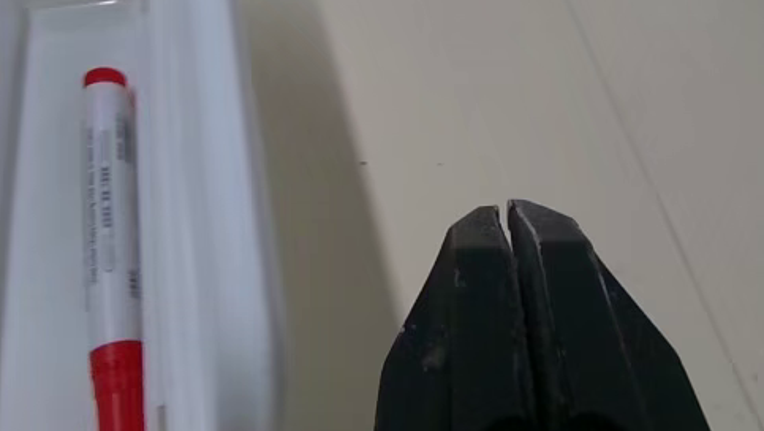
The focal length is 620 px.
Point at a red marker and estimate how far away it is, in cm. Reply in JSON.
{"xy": [111, 179], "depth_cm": 18.3}
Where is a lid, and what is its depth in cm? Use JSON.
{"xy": [212, 254], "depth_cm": 8.3}
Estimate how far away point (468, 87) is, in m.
0.234
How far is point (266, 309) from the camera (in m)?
0.080
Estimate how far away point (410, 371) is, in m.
0.064
